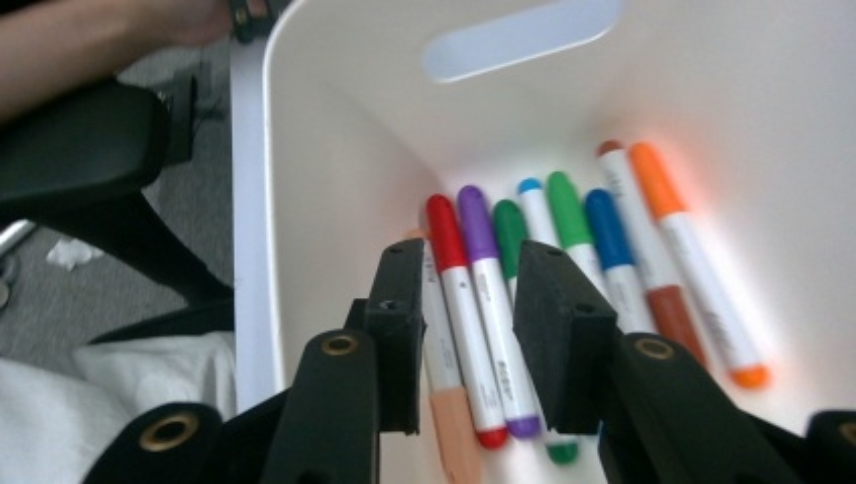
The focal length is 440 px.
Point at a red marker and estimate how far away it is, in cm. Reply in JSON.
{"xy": [463, 303], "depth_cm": 22.2}
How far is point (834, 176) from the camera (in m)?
0.157
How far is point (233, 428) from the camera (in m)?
0.061
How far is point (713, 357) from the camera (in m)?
0.208
